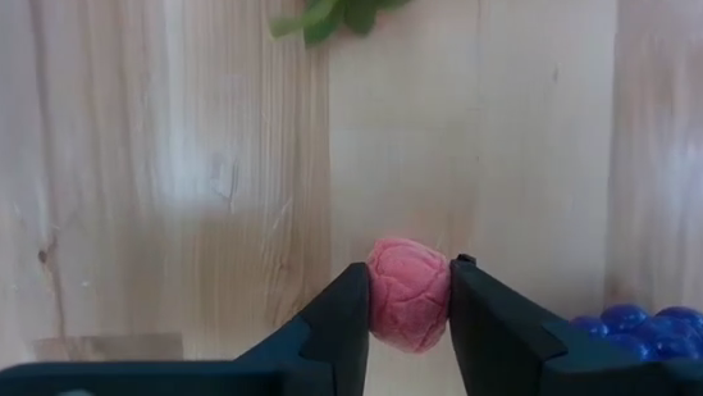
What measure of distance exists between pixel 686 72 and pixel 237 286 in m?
0.15

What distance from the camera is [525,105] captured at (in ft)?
0.41

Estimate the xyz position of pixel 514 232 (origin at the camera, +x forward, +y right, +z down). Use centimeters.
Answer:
(12.6, 5.0, 1.1)

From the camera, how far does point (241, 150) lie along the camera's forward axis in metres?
0.12

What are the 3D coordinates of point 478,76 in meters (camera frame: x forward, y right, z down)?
(0.122, 0.038, -0.036)

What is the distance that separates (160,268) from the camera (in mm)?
119

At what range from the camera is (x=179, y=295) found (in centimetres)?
12.0

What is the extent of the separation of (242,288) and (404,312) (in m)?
0.05

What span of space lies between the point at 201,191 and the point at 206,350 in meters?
0.05

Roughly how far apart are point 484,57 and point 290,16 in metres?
0.06

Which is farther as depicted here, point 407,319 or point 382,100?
point 382,100

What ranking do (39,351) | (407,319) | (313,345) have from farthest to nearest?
(39,351) → (407,319) → (313,345)

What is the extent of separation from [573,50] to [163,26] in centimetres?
11.9

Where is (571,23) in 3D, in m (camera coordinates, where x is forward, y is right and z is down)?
(0.123, 0.067, -0.053)

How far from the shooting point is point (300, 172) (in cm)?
12.0

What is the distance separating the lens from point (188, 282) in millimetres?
120

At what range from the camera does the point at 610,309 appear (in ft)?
0.37

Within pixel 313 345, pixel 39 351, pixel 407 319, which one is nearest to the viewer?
pixel 313 345

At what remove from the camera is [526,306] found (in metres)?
0.07

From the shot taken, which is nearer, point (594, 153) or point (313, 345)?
point (313, 345)

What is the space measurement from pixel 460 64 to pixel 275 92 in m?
0.05

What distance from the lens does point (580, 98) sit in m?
0.12

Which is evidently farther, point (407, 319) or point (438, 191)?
point (438, 191)
